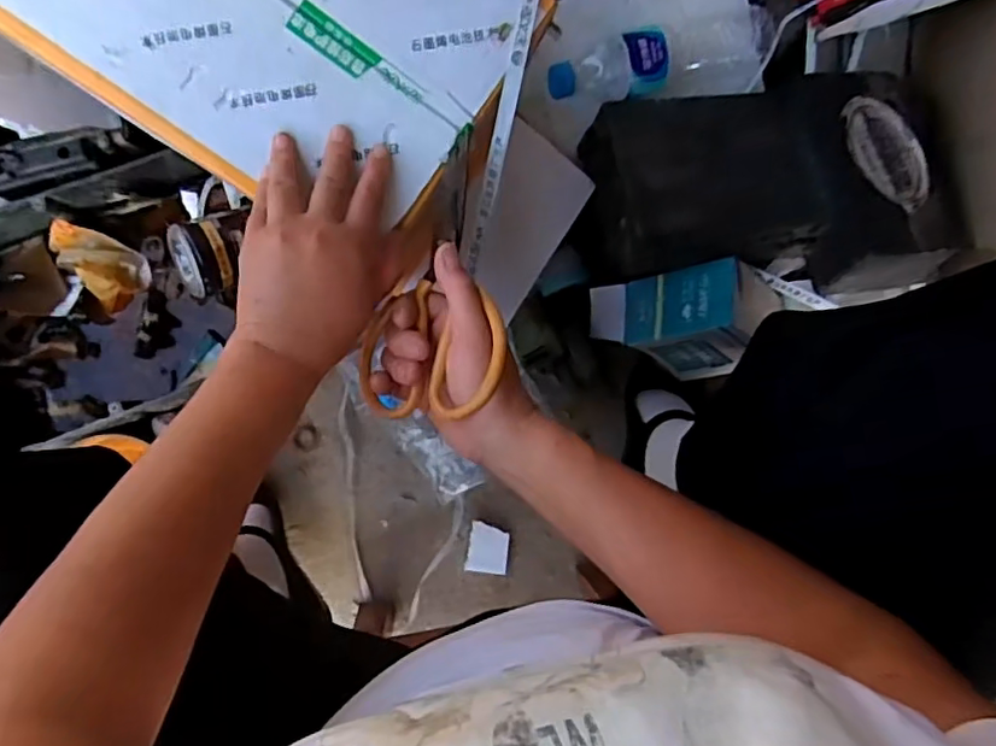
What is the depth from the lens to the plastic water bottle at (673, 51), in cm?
70.2
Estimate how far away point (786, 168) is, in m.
0.648
